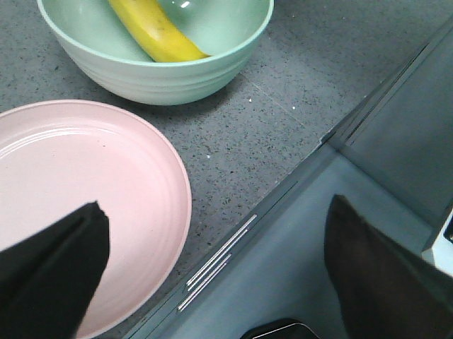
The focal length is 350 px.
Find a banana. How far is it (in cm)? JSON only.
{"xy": [157, 34], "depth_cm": 33.3}
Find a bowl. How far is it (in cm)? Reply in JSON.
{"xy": [163, 74], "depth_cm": 25.6}
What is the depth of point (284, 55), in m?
0.429
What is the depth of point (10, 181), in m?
0.286
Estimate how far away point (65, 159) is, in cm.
30.4
